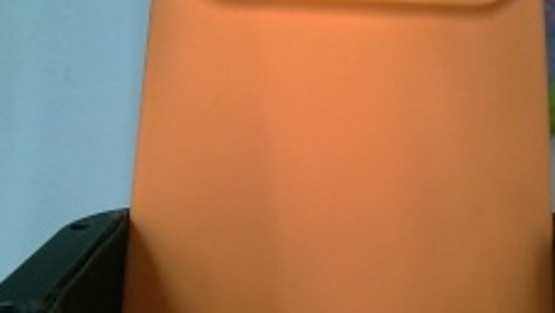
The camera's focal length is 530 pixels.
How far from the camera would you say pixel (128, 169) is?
~16.7cm.
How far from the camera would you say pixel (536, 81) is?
~8.7cm.
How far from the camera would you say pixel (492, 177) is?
~8.3cm.
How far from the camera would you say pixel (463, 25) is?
~8.9cm.
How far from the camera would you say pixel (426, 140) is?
~8.4cm.
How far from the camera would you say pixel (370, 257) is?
~8.0cm.
